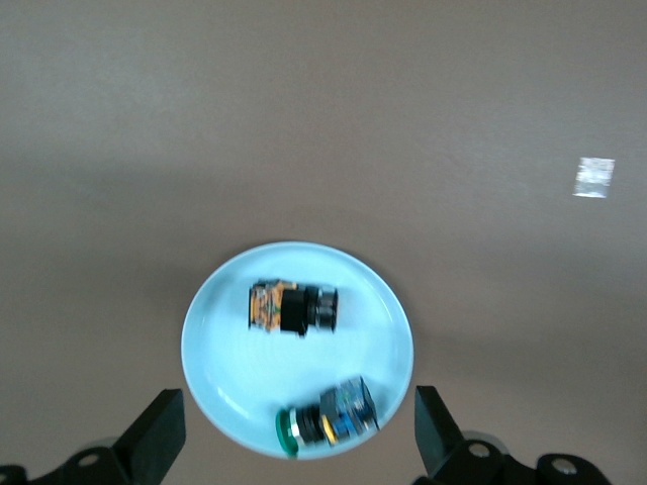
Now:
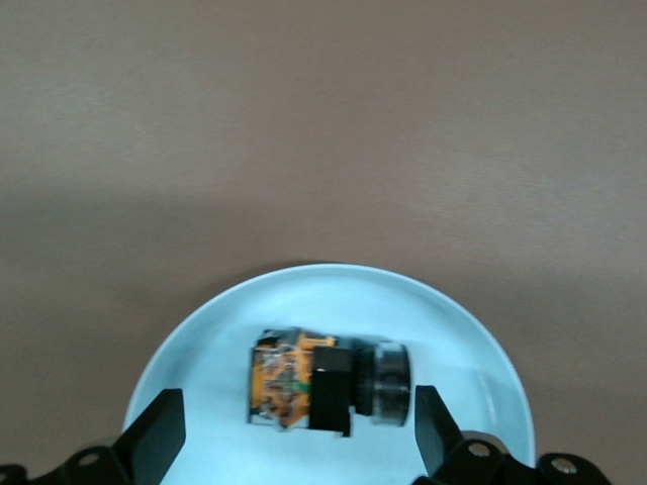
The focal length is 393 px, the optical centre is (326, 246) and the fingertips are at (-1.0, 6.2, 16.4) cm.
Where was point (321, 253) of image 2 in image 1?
[292, 234]
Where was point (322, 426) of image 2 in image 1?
[287, 331]
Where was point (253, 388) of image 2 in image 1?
[251, 311]
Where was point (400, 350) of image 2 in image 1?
[333, 291]
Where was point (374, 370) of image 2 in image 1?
[317, 302]
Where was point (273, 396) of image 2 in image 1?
[262, 315]
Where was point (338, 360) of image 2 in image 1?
[297, 296]
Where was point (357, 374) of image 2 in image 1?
[307, 304]
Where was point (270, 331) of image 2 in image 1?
[262, 280]
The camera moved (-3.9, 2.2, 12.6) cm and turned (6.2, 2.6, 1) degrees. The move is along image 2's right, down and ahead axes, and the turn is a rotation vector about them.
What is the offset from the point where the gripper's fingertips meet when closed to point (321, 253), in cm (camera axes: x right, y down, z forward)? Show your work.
Match in image 1: (292, 234)
Lens distortion: small
With the camera's turn undone = (292, 234) rotated by (-6.2, -2.6, -1) degrees = (274, 277)
Disparity in x = 274 - 321 = -47 px
Pixels from centre = 274 - 326 = -52 px
Depth = (focal length · move right - pixels from centre · move ahead) / disparity = (393 · (-3.9) - (-52) · 12.6) / (-47) = (-1532.7 - (-655.2)) / (-47) = -877.5 / (-47) = 18.7 cm
Right of the camera = (x - centre x) · depth / focal length = (321 - 326) · 18.7 / 393 = -0.2 cm
Down from the camera = (y - centre y) · depth / focal length = (253 - 246) · 18.7 / 393 = 0.3 cm
From the fingertips = (right, down, depth) - fingertips = (-0.2, 0.3, 18.7) - (-1.0, 6.2, 16.4) = (0.8, -5.9, 2.3) cm
Between the fingers? no
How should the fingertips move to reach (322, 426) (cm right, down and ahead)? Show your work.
Match in image 1: (287, 331)
Lens distortion: small
With the camera's turn undone = (287, 331) rotated by (-6.2, -2.6, -1) degrees = (269, 378)
Disparity in x = 269 - 322 = -53 px
Pixels from centre = 269 - 326 = -57 px
Depth = (focal length · move right - pixels from centre · move ahead) / disparity = (393 · (-3.9) - (-57) · 12.6) / (-53) = (-1532.7 - (-718.2)) / (-53) = -814.5 / (-53) = 15.4 cm
Right of the camera = (x - centre x) · depth / focal length = (322 - 326) · 15.4 / 393 = -0.2 cm
Down from the camera = (y - centre y) · depth / focal length = (426 - 246) · 15.4 / 393 = 7.1 cm
From the fingertips = (right, down, depth) - fingertips = (-0.2, 7.1, 15.4) - (-1.0, 6.2, 16.4) = (0.8, 0.9, -1.0) cm
Between the fingers? yes
